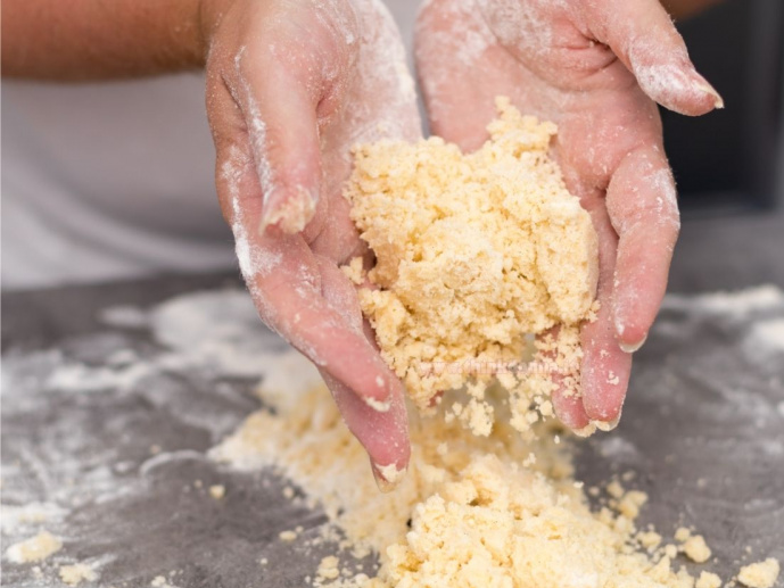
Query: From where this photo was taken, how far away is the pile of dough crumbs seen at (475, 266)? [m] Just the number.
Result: 0.427
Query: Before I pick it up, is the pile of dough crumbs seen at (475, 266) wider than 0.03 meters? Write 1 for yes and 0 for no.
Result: 1
